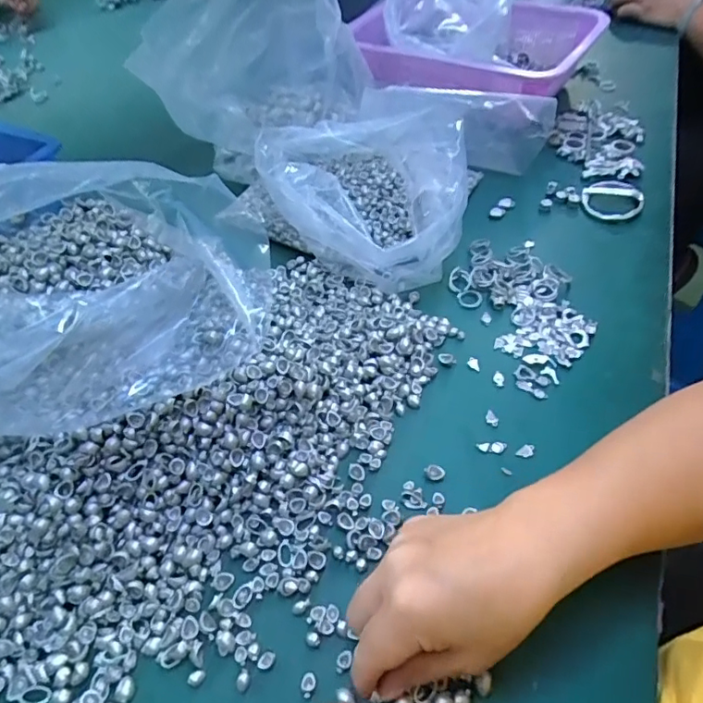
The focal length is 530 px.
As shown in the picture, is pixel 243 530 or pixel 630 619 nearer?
pixel 630 619

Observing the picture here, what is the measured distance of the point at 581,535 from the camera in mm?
261

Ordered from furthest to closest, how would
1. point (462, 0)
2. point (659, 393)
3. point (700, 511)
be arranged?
point (462, 0) > point (659, 393) > point (700, 511)

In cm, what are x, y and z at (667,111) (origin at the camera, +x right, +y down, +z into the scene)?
(36.7, -27.9, 61.1)

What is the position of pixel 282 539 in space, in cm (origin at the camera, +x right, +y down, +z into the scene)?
(-4.5, 12.3, 34.3)

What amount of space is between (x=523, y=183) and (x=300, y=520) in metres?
0.416

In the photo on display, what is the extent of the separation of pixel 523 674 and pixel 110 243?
42.1 centimetres

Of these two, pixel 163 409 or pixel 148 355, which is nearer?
pixel 163 409

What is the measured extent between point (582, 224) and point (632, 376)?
18.0 cm

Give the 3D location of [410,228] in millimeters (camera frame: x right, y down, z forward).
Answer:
(56, -118, 501)

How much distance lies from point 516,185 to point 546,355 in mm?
223

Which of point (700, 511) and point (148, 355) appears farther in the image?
point (148, 355)

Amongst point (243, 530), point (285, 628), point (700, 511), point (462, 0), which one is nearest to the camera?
point (700, 511)

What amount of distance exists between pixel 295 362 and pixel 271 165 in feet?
0.706

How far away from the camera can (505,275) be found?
477 millimetres

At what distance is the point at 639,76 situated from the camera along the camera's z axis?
2.130ft

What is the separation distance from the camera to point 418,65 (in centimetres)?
59.9

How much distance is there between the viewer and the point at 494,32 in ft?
1.919

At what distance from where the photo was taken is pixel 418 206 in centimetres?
50.6

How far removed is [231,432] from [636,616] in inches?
10.59

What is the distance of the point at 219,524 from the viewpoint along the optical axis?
0.348 metres

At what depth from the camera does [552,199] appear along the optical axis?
538 millimetres

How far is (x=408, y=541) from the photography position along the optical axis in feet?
0.902
